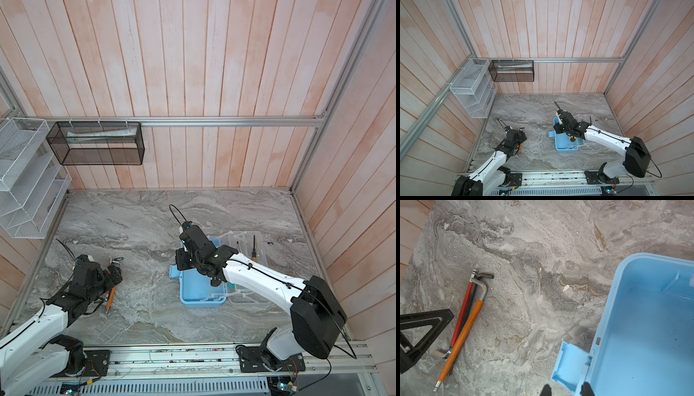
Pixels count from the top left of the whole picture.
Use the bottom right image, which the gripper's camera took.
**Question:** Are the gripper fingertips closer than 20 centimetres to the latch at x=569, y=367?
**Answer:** Yes.

